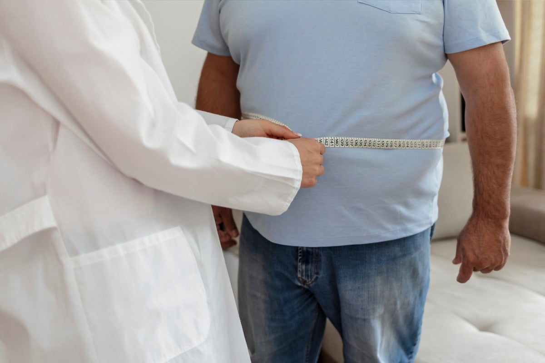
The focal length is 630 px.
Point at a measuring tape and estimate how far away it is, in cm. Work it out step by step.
Pixel: (361, 139)
Opposite edges: (242, 115), (441, 148)
Size in the image = √((441 − 242)² + (148 − 115)²) = 202 px
Real size ≈ 41.0 cm
Depth = focal length × real size ÷ size in the image = 630 × 41.0 ÷ 202 = 127.9 cm
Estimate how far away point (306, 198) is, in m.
1.314
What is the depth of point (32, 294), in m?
1.019
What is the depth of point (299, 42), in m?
1.281
